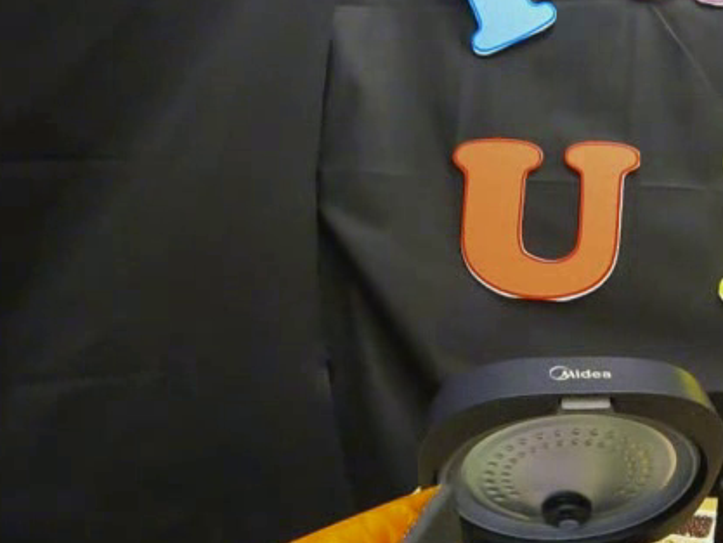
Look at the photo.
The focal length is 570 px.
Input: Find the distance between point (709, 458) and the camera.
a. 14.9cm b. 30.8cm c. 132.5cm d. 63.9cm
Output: b.
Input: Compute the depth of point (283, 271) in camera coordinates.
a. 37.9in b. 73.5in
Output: a.
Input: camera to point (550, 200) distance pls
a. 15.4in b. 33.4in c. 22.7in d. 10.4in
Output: b.
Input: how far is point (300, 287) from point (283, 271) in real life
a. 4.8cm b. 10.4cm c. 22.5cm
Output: a.
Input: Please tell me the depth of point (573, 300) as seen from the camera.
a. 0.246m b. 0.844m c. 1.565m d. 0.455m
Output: b.
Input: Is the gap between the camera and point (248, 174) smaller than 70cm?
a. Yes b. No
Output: b.
